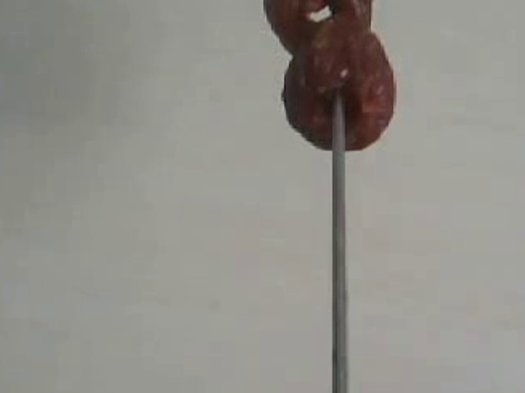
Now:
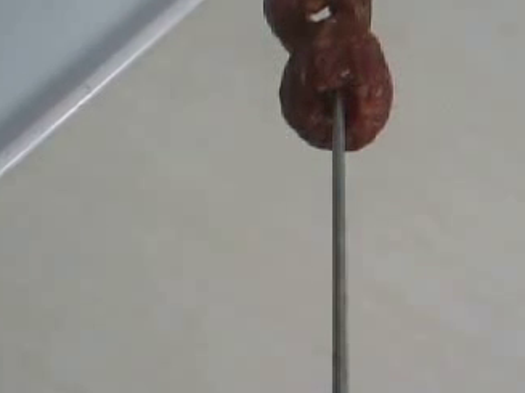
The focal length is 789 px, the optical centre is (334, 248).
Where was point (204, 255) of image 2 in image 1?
[39, 258]
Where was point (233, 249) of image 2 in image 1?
[68, 238]
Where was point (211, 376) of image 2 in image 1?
[97, 385]
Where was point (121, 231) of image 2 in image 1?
out of view
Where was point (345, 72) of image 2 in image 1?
moved
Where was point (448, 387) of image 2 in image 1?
[360, 296]
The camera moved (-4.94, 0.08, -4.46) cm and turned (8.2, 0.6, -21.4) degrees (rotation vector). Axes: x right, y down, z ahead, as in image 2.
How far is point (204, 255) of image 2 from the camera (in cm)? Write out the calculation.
Match in image 1: (39, 258)
Lens distortion: small
With the camera's turn undone = (39, 258) rotated by (-8.2, -0.6, 21.4) degrees = (25, 258)
Shift in x = 25 - 204 = -179 px
Pixels from centre = 25 - 334 = -309 px
Depth = (focal length * move right - pixels from centre * move ahead) / shift = (789 * (-4.94) - (-309) * (-4.46)) / (-179) = (-3897.66 - 1378.14) / (-179) = -5275.8 / (-179) = 29.5 cm
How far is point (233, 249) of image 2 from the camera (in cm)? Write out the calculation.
Match in image 1: (68, 238)
Lens distortion: small
With the camera's turn undone = (68, 238) rotated by (-8.2, -0.6, 21.4) degrees = (60, 250)
Shift in x = 60 - 233 = -173 px
Pixels from centre = 60 - 334 = -274 px
Depth = (focal length * move right - pixels from centre * move ahead) / shift = (789 * (-4.94) - (-274) * (-4.46)) / (-173) = (-3897.66 - 1222.04) / (-173) = -5119.7 / (-173) = 29.6 cm
